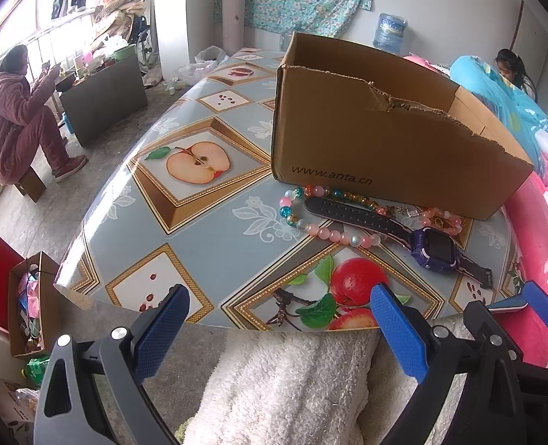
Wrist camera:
Of the surface at (112,101) and the surface at (190,68), the more distant from the viewpoint is the surface at (190,68).
Of the surface at (175,123) and the surface at (420,191), the more distant from the viewpoint is the surface at (175,123).
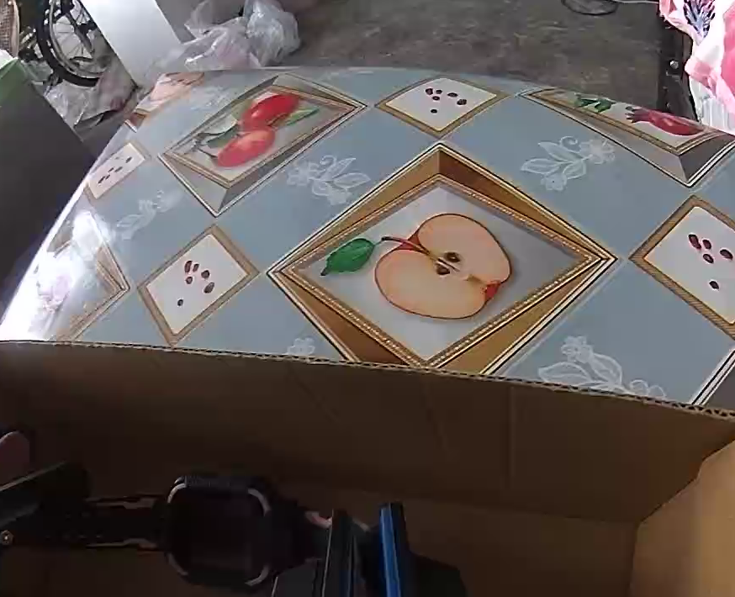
Of the surface at (652,350) and the surface at (500,74), the more distant from the viewpoint is the surface at (500,74).
Of the surface at (705,193) and the surface at (129,219), the more distant from the viewpoint is the surface at (129,219).
